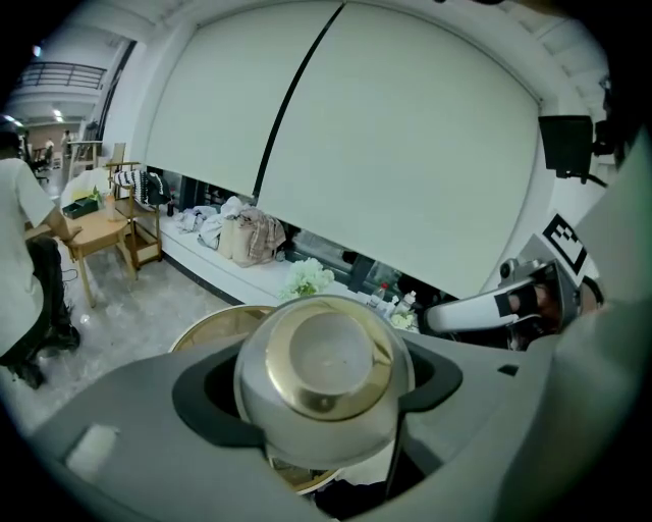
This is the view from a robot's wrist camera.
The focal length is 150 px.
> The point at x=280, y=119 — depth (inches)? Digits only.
29.0
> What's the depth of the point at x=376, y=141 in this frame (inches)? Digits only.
27.9
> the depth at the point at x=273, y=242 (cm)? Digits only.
92.3
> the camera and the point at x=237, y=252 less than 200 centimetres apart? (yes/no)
Yes.
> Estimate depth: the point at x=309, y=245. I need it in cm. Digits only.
129.0
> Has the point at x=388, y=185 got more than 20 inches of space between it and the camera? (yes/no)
Yes.
